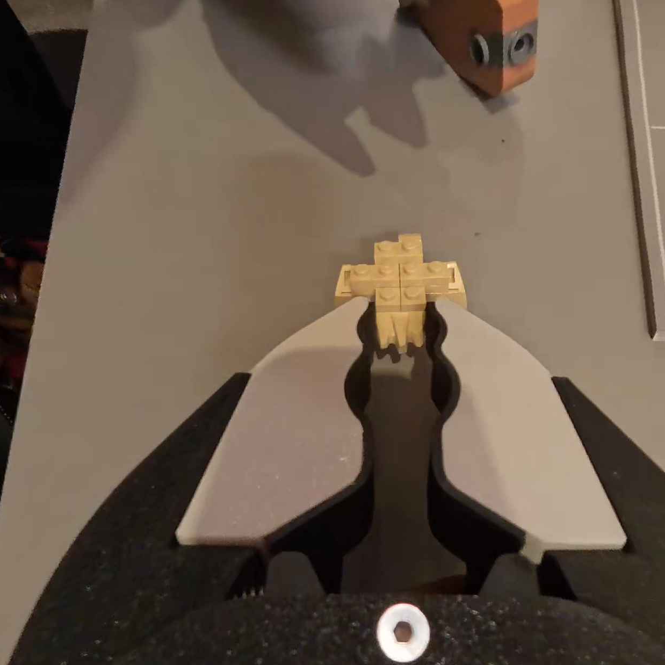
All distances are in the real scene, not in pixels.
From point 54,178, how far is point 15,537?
17.2 cm

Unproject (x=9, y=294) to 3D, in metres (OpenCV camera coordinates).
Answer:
(-0.142, -0.017, 0.227)

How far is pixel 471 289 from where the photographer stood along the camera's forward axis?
162mm

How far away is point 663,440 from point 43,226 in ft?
0.939

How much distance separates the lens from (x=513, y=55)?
0.158 meters

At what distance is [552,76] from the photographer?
0.186 meters

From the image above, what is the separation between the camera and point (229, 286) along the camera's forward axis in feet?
0.603

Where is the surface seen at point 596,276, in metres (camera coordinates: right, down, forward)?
(0.104, -0.022, 0.153)

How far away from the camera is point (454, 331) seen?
0.346 feet

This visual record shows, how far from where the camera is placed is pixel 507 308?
15.7 cm

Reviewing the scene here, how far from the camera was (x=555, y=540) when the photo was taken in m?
0.059

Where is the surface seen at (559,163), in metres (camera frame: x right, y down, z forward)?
(0.099, -0.073, 0.171)

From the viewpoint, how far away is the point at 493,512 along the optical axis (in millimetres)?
64

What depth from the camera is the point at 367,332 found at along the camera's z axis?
0.123m

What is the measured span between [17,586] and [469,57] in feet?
0.852

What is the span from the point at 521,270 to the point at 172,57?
0.200 meters

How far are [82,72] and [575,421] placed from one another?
273mm
